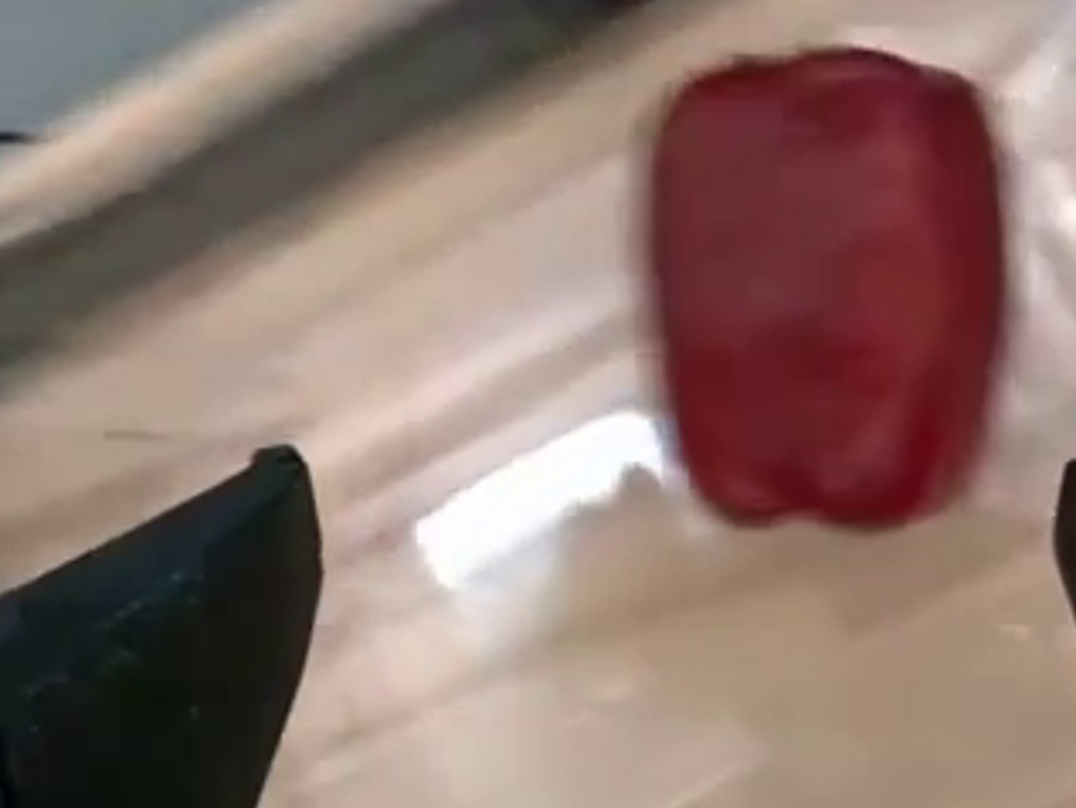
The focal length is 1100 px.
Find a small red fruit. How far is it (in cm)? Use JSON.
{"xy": [819, 290], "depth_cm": 18.4}
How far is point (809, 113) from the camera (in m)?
0.187
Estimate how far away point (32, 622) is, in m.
0.071
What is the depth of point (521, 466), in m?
0.241
